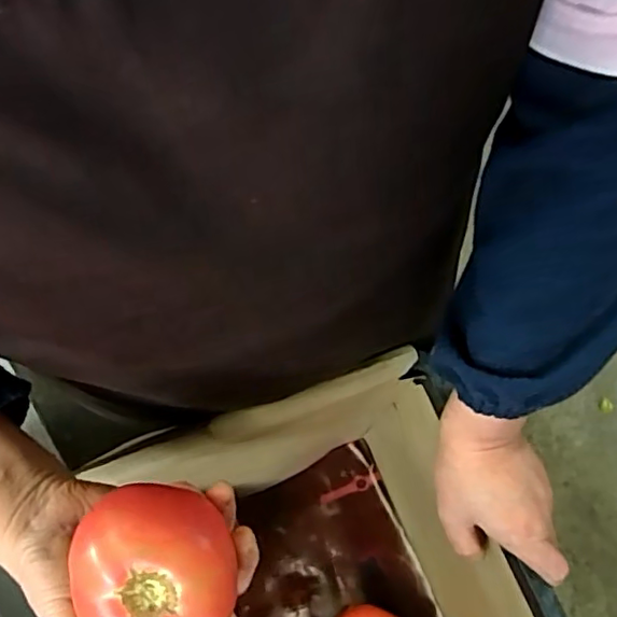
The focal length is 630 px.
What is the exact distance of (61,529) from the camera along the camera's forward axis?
31.8 centimetres

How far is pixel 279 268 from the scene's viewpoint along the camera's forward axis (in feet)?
0.93

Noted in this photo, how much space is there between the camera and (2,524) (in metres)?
0.32

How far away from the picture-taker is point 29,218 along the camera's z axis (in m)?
0.21

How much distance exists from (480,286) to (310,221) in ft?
0.58

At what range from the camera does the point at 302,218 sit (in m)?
0.26

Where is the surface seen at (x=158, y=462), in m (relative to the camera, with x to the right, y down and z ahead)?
(-0.114, 0.119, 0.450)

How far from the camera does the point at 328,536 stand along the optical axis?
0.68 meters

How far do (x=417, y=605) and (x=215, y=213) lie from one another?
57.5 centimetres

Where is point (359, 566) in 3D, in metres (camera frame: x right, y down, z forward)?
(0.055, 0.294, 0.665)

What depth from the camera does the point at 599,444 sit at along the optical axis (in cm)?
133.0

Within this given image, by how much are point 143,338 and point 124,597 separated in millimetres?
119

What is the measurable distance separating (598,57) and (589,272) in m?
0.12

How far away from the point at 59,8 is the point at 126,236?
75 mm

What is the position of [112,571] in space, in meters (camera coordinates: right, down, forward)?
(-0.090, 0.121, 0.263)

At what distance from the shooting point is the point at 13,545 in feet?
1.03

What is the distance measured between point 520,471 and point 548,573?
0.08 meters

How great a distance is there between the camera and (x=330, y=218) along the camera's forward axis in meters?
0.27
